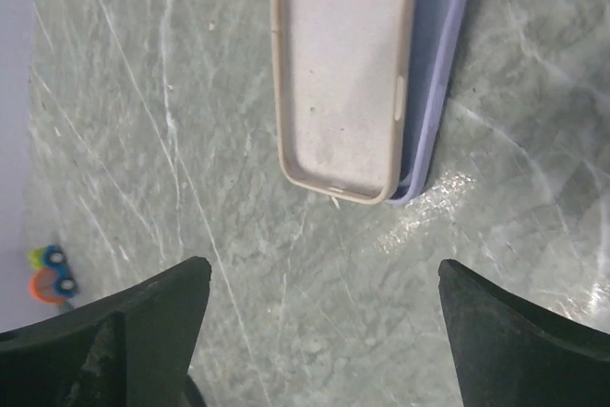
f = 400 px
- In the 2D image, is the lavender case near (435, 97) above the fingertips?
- Yes.
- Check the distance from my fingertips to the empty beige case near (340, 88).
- 4.6 inches.
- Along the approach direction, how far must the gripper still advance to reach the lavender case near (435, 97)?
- 3.2 inches.
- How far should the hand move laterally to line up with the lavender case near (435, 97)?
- 2.0 inches right.
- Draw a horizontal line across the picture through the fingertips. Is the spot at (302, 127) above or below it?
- Above.
